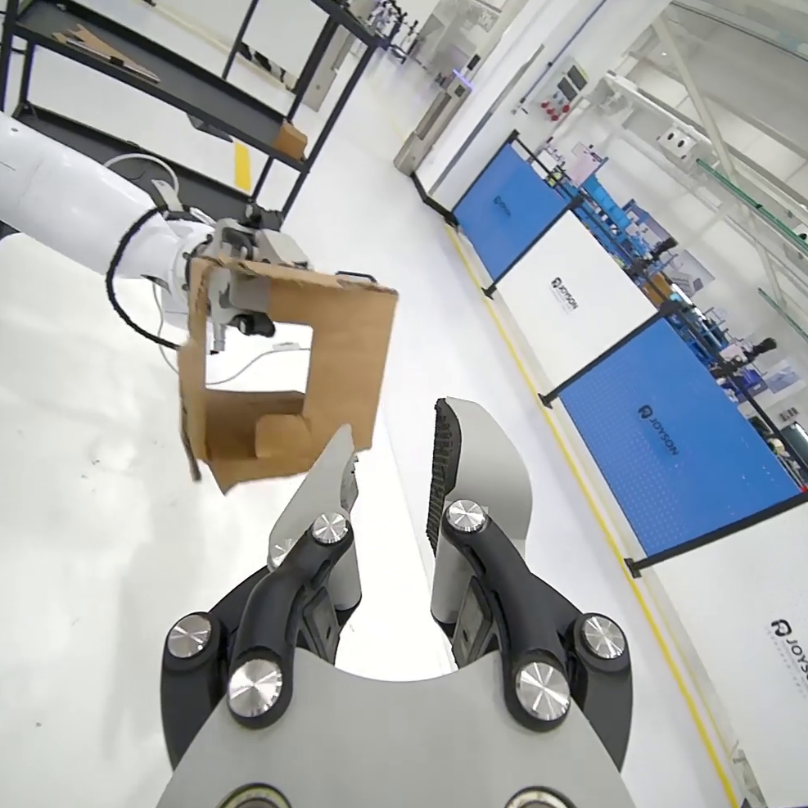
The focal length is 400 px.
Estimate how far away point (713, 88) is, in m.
3.923
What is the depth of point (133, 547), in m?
0.403
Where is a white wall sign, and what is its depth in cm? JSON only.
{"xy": [570, 298], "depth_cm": 295.5}
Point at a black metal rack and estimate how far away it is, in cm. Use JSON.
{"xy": [232, 118], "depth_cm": 108.4}
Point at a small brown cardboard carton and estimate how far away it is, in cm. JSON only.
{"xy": [337, 397], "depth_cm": 18.9}
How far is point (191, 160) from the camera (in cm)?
207.2
